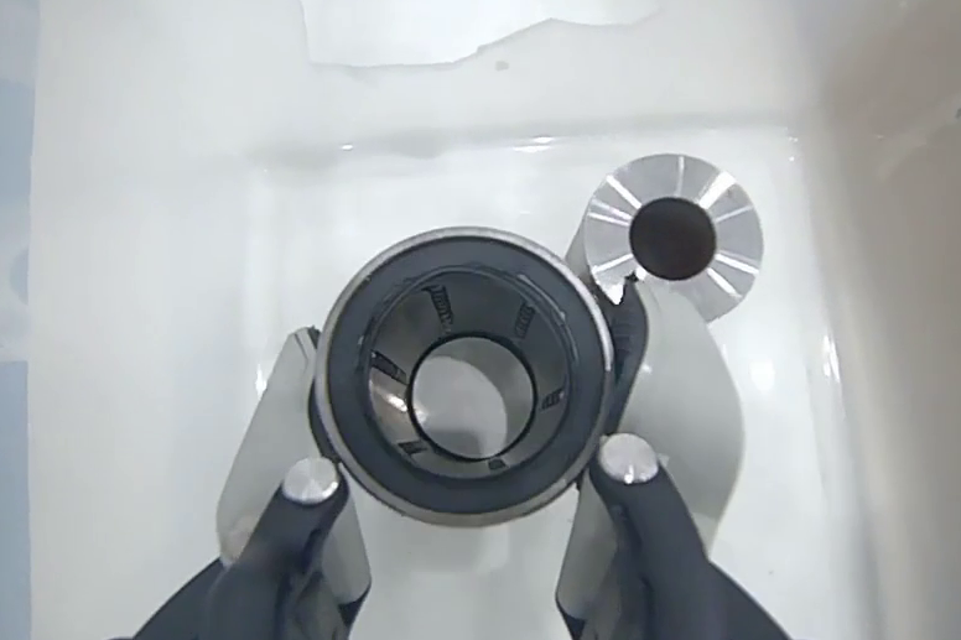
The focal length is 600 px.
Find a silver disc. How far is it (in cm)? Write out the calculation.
Pixel: (671, 238)
Edges: (584, 215), (762, 250)
Apparent size = √((762 - 584)² + (250 - 215)²) = 181 px
True size ≈ 3.8 cm
Distance from the camera = focal length × true size / apparent size = 600 × 3.8 / 181 = 12.6 cm
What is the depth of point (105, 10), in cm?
11.3
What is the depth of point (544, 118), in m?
0.173
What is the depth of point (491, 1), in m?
0.190
